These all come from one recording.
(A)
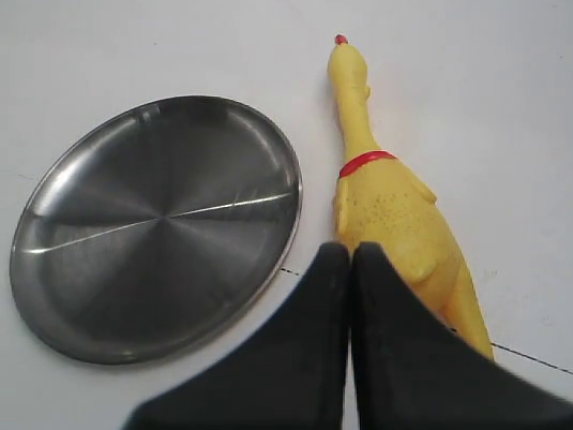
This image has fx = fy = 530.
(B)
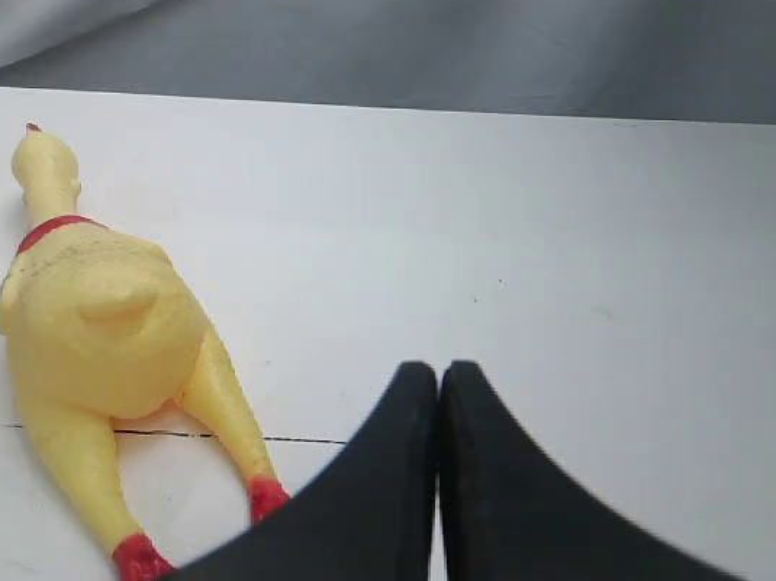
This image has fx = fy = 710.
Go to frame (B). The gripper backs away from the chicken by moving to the right.
